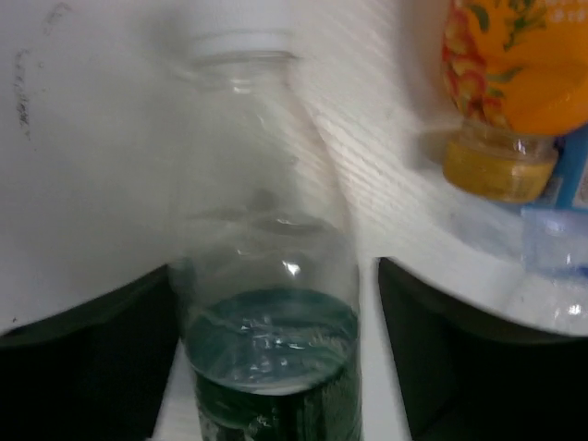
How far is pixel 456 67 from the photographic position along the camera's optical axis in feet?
0.421

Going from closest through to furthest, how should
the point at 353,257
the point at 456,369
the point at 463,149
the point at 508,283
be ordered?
the point at 456,369 < the point at 463,149 < the point at 353,257 < the point at 508,283

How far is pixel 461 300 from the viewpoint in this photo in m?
0.096

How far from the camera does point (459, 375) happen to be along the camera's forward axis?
0.225ft

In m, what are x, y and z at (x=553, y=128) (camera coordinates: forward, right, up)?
(0.123, 0.089, 0.031)

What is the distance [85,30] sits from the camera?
0.121 meters

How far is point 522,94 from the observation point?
119 mm

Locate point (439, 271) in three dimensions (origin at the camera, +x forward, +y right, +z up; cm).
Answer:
(18.7, 7.6, -2.6)

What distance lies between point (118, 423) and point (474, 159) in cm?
14.5

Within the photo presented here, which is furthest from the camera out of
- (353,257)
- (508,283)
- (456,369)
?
(508,283)

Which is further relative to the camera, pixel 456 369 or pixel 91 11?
pixel 91 11

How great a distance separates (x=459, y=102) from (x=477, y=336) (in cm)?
9.8

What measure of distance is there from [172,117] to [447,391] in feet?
0.404

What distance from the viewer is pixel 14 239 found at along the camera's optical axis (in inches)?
5.14

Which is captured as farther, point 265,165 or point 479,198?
point 479,198

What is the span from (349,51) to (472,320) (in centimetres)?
11.4

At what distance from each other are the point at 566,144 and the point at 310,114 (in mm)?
98

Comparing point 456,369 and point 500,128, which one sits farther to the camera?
point 500,128

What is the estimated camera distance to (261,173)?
0.490 ft

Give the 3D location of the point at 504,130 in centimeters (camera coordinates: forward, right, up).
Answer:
(13.0, 7.7, 3.3)

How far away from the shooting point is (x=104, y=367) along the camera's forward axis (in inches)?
3.18

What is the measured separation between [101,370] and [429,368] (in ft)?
0.246

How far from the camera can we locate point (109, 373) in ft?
0.271
